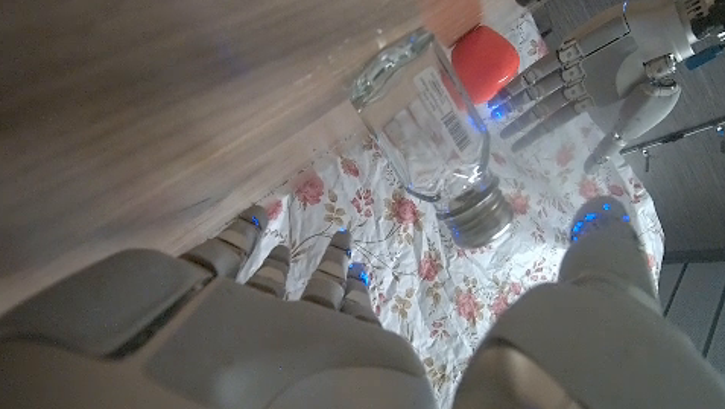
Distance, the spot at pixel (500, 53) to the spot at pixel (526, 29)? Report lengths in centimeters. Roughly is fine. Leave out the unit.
72
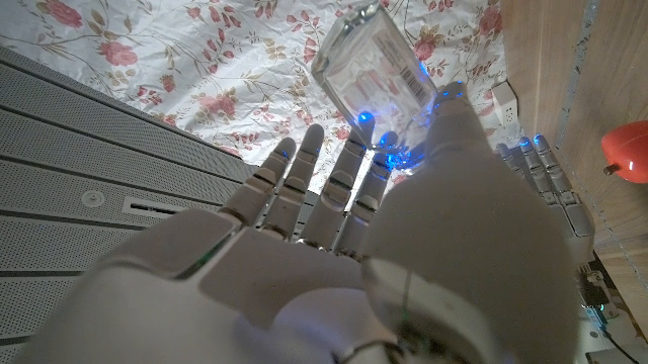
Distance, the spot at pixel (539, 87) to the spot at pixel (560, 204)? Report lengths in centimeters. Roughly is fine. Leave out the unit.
30
